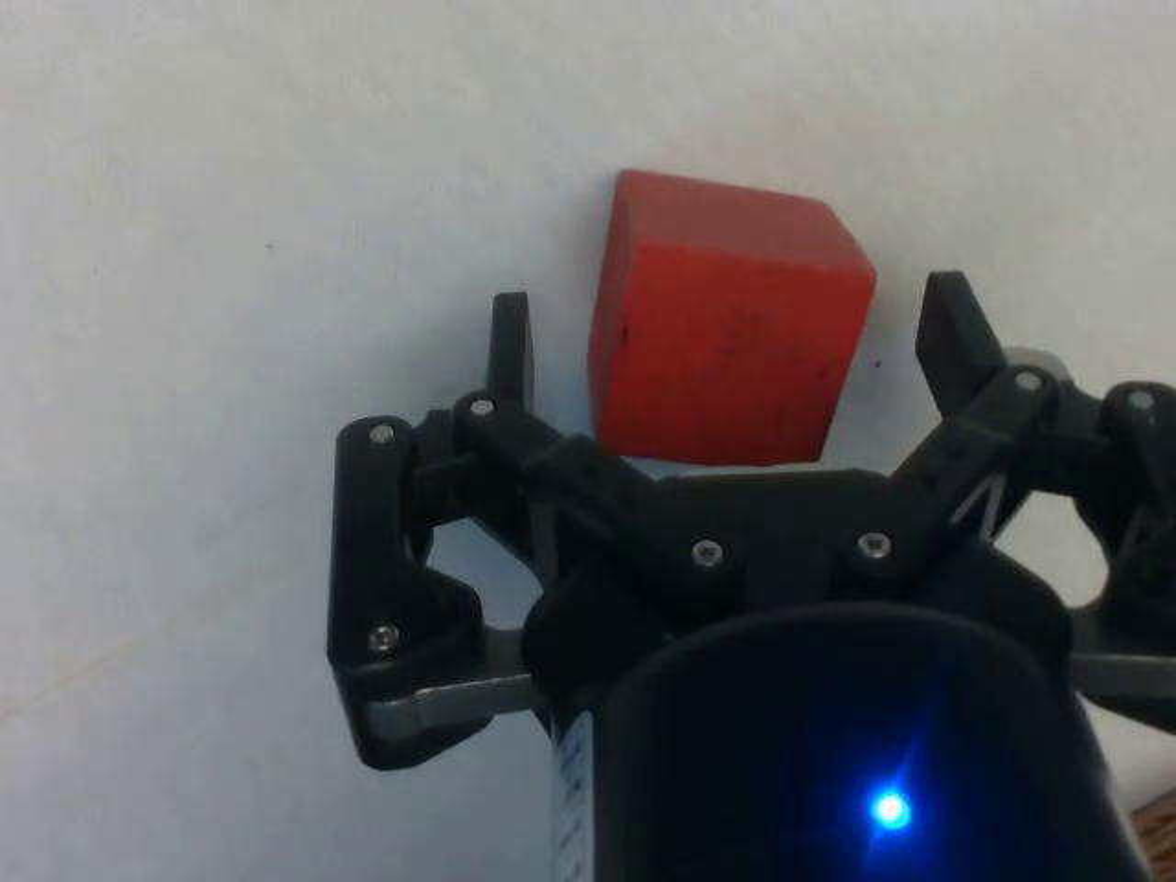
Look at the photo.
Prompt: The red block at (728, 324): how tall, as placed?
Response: It's 2 inches tall.

